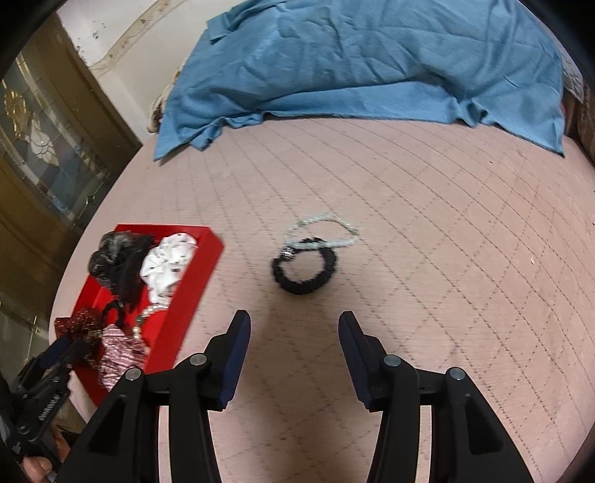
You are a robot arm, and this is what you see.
farther from camera (the point at (308,91) vs the point at (481,235)):
the point at (308,91)
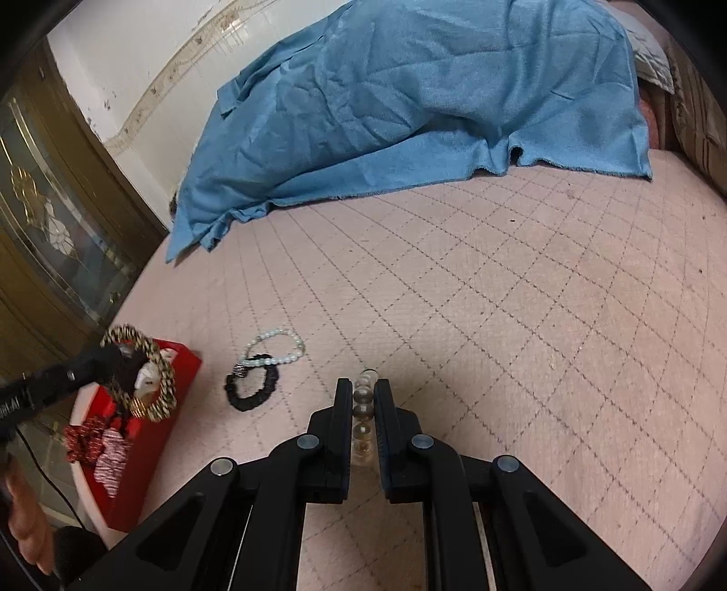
farther from camera (the point at (224,167) vs the point at (551,166)):
the point at (224,167)
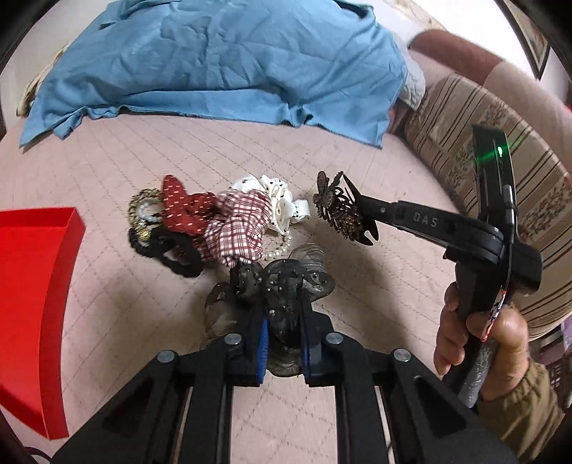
farther from camera (the point at (236,294) vs the point at (320,228)):
the point at (320,228)
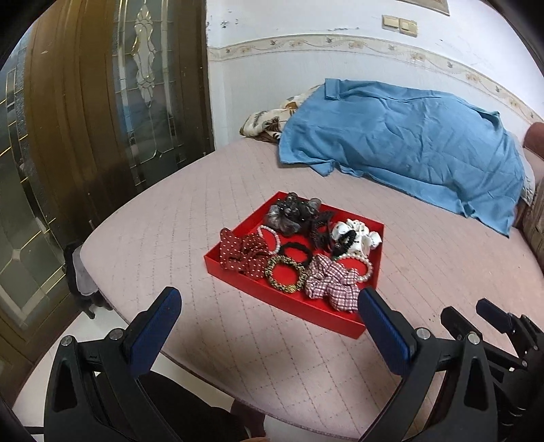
farther from camera (the point at (357,397) vs the point at (143,196)):
the point at (143,196)
